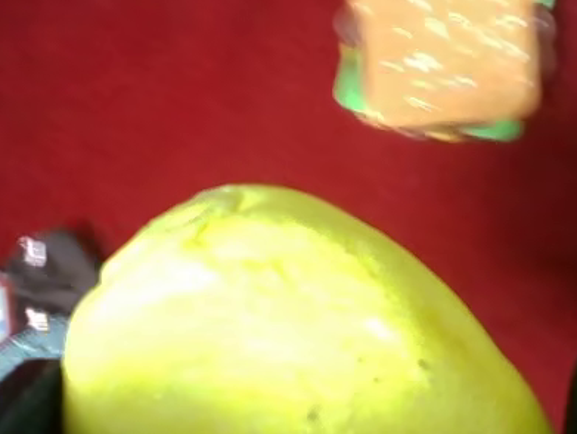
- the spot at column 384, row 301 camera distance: 0.096 m
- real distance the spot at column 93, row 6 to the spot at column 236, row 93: 0.060 m
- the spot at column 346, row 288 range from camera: 0.097 m
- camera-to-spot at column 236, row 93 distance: 0.299 m
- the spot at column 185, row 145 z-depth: 0.298 m
